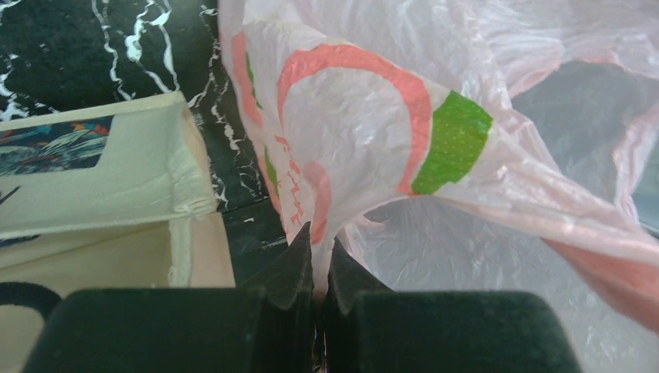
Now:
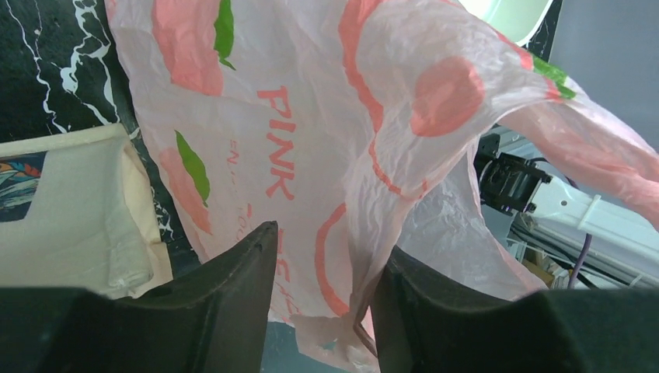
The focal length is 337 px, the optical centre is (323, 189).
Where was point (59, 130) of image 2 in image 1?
[124, 98]
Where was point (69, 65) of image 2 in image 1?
[133, 33]
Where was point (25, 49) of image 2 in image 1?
[95, 18]
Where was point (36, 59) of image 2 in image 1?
[105, 27]
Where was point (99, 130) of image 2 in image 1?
[160, 97]
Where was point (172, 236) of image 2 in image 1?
[226, 207]
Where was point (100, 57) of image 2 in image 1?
[161, 25]
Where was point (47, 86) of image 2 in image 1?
[113, 54]
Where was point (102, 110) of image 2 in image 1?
[163, 78]
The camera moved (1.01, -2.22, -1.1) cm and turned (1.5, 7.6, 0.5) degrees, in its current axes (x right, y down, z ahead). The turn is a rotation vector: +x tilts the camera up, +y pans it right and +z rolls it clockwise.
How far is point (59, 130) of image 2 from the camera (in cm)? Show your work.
Match in image 1: (124, 98)
Lens distortion: small
Corrected for the turn = (124, 98) rotated by (-1.5, -7.6, -0.5) degrees = (59, 101)
Disparity in y = 101 − 130 = -29 px
Pixels from centre = 101 − 189 = -88 px
Depth = (focal length × move down − pixels from centre × move ahead) / disparity = (337 × (-2.22) − (-88) × (-1.1)) / (-29) = (-748.14 − 96.8) / (-29) = -844.94 / (-29) = 29.1 cm
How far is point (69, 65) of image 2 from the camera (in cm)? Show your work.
Match in image 1: (133, 33)
Lens distortion: small
Corrected for the turn = (133, 33) rotated by (-1.5, -7.6, -0.5) degrees = (70, 32)
Disparity in y = 32 − 65 = -33 px
Pixels from centre = 32 − 189 = -157 px
Depth = (focal length × move down − pixels from centre × move ahead) / disparity = (337 × (-2.22) − (-157) × (-1.1)) / (-33) = (-748.14 − 172.7) / (-33) = -920.84 / (-33) = 27.9 cm
